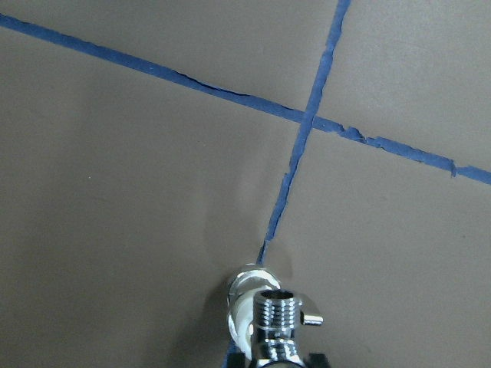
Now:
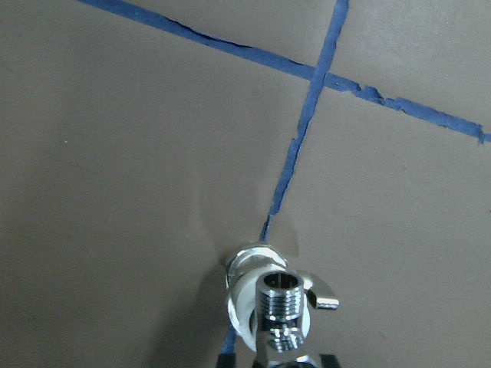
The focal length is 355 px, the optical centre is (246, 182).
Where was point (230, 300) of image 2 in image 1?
[230, 316]
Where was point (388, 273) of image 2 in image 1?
[373, 292]
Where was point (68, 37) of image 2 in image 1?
[92, 89]
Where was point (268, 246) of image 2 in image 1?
[264, 269]
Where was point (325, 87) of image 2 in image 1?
[313, 129]
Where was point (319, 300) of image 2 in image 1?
[306, 317]
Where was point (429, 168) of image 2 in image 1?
[407, 198]
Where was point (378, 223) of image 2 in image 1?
[362, 247]
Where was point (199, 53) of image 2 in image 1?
[203, 100]
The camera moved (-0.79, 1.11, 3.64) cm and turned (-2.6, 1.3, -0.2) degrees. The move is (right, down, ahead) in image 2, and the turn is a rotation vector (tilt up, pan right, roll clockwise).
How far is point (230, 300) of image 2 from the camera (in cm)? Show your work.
Same point in image 1: (230, 316)
Lens distortion: small
With the camera's turn undone = (230, 316) rotated by (2.6, -1.3, 0.2) degrees = (222, 298)
Parallax in x = 222 − 230 = -8 px, too small to triangulate
Estimated depth ≈ 19.7 cm
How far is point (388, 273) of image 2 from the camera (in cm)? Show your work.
Same point in image 1: (373, 292)
Lens distortion: small
With the camera's turn undone = (373, 292) rotated by (2.6, -1.3, 0.2) degrees = (362, 274)
Parallax in x = 362 − 388 = -26 px
Pixels from centre = 362 − 246 = 116 px
Depth = (focal length × move right − pixels from centre × move ahead) / parallax = (355 × (-0.79) − 116 × 3.64) / (-26) = (-280.45 − 422.24) / (-26) = -702.69 / (-26) = 27.0 cm
